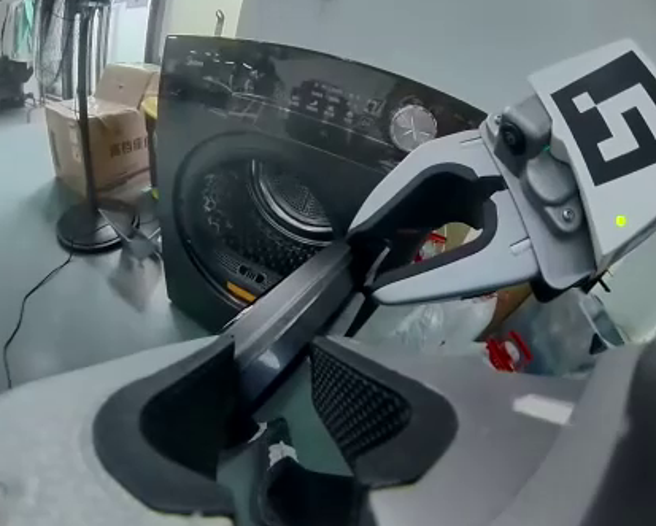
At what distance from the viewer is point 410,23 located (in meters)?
0.650

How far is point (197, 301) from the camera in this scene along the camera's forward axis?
0.676 metres

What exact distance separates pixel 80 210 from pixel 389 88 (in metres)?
1.312

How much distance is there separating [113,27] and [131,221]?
1.892 m

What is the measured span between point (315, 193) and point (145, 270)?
800 mm

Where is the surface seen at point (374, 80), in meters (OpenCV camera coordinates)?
(0.071, -0.230, 0.260)

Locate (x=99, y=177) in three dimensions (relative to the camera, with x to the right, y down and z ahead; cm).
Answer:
(-111.6, -39.6, 79.1)

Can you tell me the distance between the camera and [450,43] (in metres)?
0.669

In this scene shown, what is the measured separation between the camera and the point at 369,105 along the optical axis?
0.279 meters

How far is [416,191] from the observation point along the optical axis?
165 millimetres

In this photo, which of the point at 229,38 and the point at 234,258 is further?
the point at 234,258

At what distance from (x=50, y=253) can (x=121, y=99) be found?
3.000 ft

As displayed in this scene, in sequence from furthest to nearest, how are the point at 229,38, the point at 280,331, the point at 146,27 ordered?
the point at 146,27, the point at 229,38, the point at 280,331

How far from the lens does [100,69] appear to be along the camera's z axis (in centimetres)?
106.7

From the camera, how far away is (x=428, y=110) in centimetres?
26.9

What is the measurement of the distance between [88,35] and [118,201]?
30.96 inches

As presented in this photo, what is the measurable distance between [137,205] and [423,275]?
1.329m

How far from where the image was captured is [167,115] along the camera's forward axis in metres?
0.346

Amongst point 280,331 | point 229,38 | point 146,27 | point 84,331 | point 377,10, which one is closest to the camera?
point 280,331

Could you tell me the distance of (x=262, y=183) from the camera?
1.386 feet

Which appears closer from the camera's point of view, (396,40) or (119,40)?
(396,40)

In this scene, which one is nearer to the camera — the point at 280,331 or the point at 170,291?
the point at 280,331

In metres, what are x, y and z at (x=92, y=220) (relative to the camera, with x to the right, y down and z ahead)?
(-1.034, -0.156, 0.735)
